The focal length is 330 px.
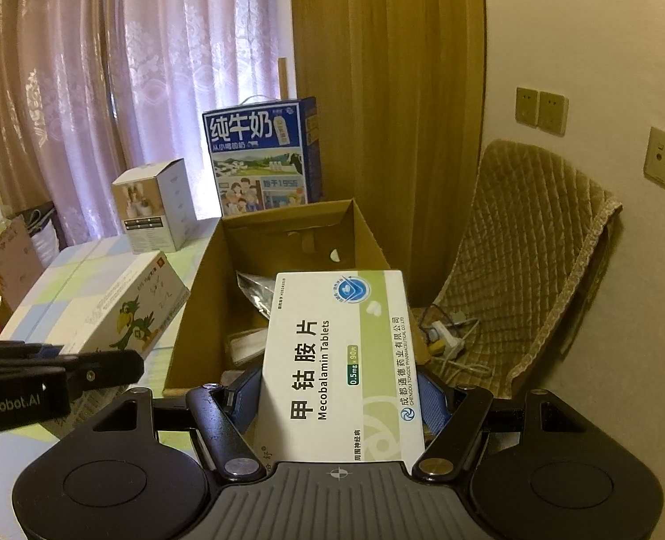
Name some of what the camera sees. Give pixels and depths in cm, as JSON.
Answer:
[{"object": "tablet box", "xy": [340, 362], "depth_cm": 13.1}, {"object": "cardboard box", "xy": [198, 304], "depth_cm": 34.5}]

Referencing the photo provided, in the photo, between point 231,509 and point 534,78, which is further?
point 534,78

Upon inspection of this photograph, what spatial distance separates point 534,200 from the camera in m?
0.590

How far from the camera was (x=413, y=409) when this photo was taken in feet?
0.377

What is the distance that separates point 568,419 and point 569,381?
731mm

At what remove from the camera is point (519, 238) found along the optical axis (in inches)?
25.44

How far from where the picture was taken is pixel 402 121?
2.512 feet

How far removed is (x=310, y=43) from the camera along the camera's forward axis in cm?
62.8

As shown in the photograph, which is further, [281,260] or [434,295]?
[434,295]

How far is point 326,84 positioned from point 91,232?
1.538 meters

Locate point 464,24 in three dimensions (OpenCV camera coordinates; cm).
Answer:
(33.3, -64.2, 63.3)

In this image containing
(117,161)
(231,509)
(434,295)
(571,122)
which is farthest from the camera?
(117,161)

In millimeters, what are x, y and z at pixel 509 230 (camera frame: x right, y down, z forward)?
(402, -96, 679)

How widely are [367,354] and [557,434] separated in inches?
3.34

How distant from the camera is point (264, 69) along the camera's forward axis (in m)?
1.304

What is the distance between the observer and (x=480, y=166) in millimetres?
750

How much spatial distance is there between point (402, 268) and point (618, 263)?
649mm

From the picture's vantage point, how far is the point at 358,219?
0.478 m
